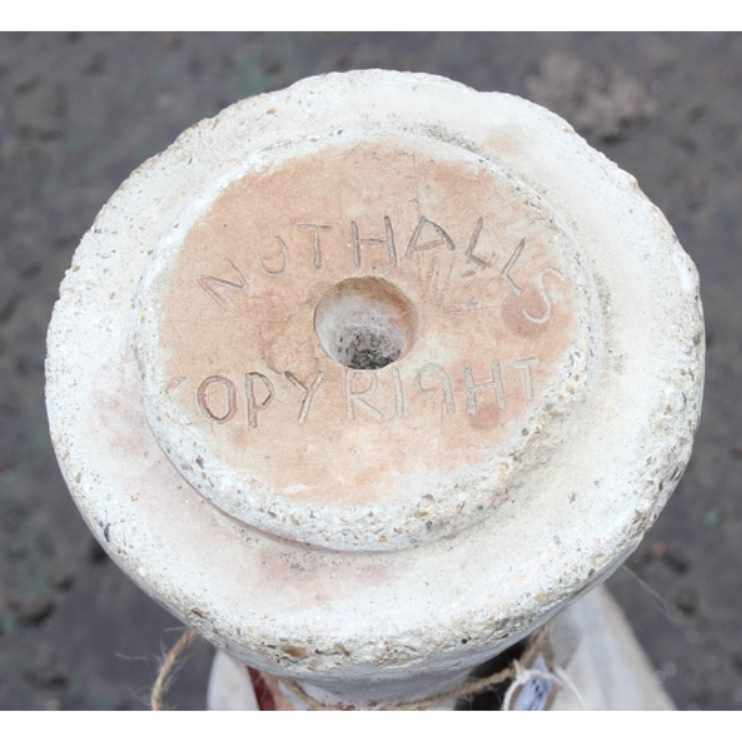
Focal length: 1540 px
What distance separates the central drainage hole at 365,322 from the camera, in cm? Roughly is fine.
66 centimetres

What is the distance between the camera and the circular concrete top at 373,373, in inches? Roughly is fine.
25 inches

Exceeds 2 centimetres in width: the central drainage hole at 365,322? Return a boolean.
true

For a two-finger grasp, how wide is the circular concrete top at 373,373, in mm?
271 millimetres

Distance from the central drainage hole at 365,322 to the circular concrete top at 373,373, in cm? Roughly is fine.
4 centimetres

